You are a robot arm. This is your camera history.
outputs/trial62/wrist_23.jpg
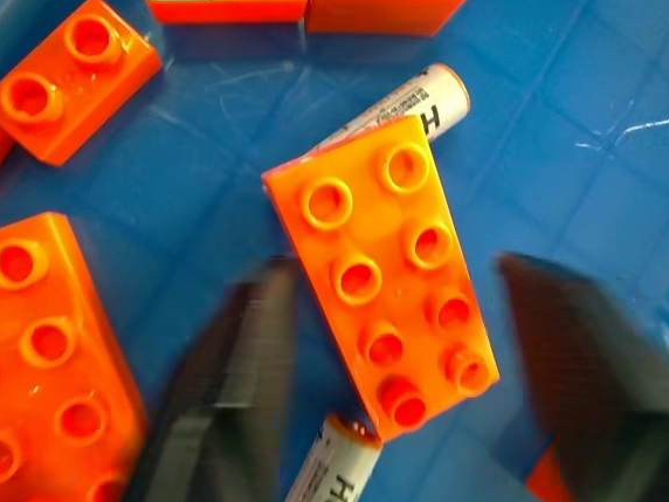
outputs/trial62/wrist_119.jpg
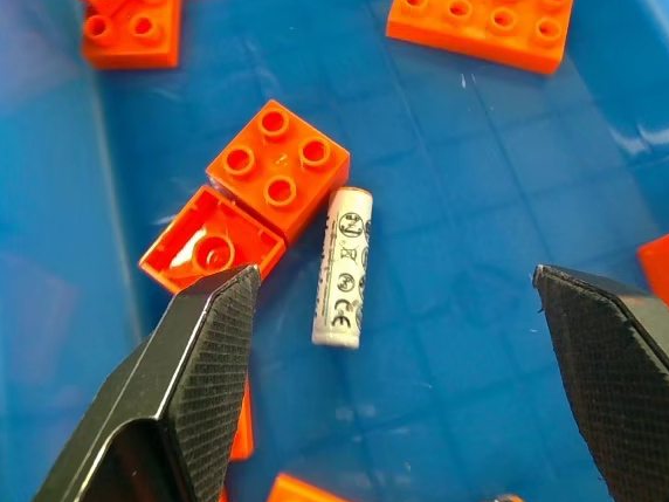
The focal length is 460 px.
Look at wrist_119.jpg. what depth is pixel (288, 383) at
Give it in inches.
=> 5.5 inches
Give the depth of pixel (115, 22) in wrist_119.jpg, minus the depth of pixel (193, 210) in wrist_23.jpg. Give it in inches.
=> 1.9 inches
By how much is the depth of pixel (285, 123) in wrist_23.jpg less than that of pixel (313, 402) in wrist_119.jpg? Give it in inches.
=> 0.9 inches
